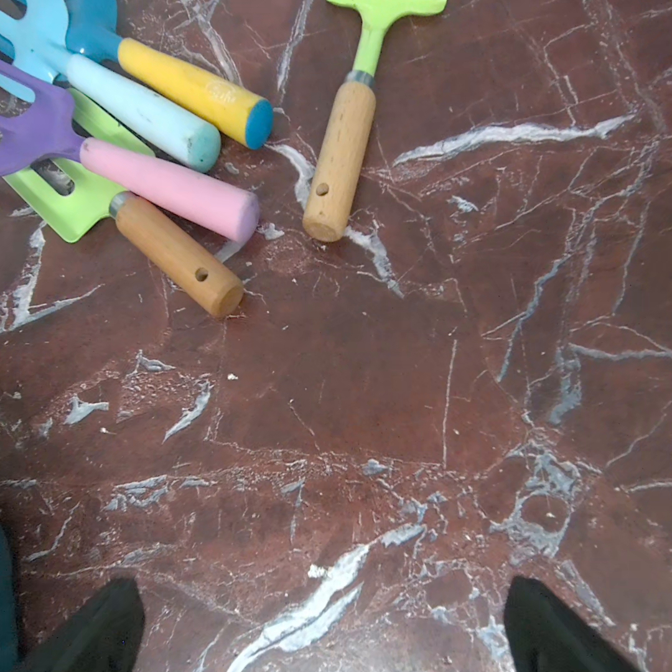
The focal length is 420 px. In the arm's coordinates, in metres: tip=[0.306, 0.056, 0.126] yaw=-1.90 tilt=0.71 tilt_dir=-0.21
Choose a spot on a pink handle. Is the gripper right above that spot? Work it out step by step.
Pink handle: at (221, 206)
Spot straight below the gripper: (345, 531)
Offset right in the image ≈ -0.063 m
Offset up in the image ≈ 0.151 m
Image right, in the arm's axes = (cos(yaw), sin(yaw)) = (cos(-1.90), sin(-1.90)) = (-0.323, -0.946)
Image up, in the arm's axes = (-sin(yaw), cos(yaw)) = (0.946, -0.323)
Move = offset right × image right + offset up × image up = -0.063 × (-0.323, -0.946) + 0.151 × (0.946, -0.323) = (0.163, 0.011) m
Target = tip + move = (0.306, 0.056) + (0.163, 0.011) = (0.469, 0.067) m
Length of the move = √(0.163² + 0.011²) = 0.163 m
Lined up (within 0.02 m)? 0.163 ≥ 0.02, so no
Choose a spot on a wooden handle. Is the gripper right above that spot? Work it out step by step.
Wooden handle: at (345, 139)
Spot straight below the gripper: (345, 531)
Offset right in the image ≈ 0.002 m
Offset up in the image ≈ 0.185 m
Image right, in the arm's axes = (cos(yaw), sin(yaw)) = (cos(-1.90), sin(-1.90)) = (-0.323, -0.946)
Image up, in the arm's axes = (-sin(yaw), cos(yaw)) = (0.946, -0.323)
Move = offset right × image right + offset up × image up = 0.002 × (-0.323, -0.946) + 0.185 × (0.946, -0.323) = (0.174, -0.062) m
Target = tip + move = (0.306, 0.056) + (0.174, -0.062) = (0.480, -0.006) m
Length of the move = √(0.174² + (-0.062)²) = 0.185 m
Lined up (within 0.02 m)? 0.185 ≥ 0.02, so no
